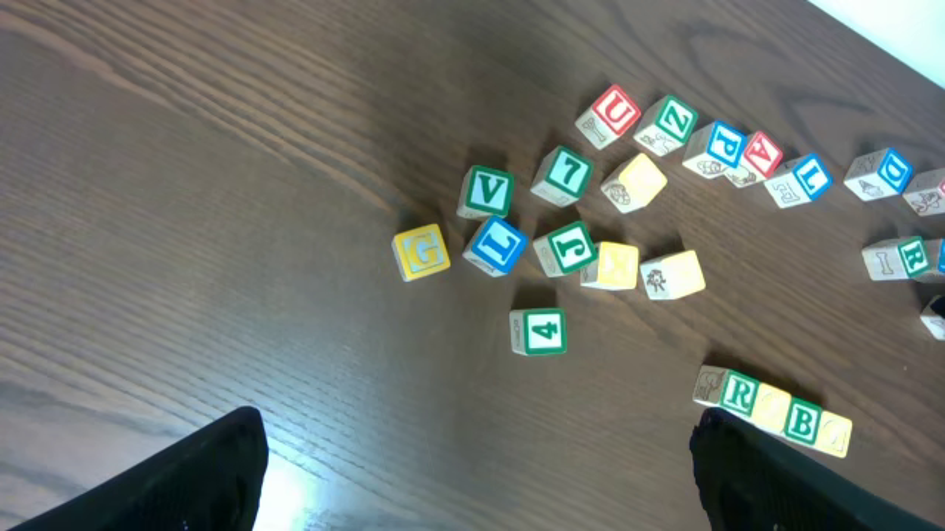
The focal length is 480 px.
I need the block at (418, 244) at the yellow cube at (609, 273). Do I move it left or right in the picture? Return JSON.
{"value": "right"}

Is the block at (418, 244) narrow enough for the jaws at an opening of 7 centimeters? Return JSON.
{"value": true}

What is the camera-frame offset (left/right, up/down, forward/back) of the blue-lettered cube at (716, 142) relative to the yellow cube at (609, 273)? (Unit: cm) Use signs: + is right and down and forward. Return JSON.
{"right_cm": 9.2, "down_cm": -10.1, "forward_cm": 2.9}

The block at (418, 244) stays where it is. Does the blue-lettered cube at (716, 142) need to move up or down in the image to get there? Return JSON.
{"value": "down"}

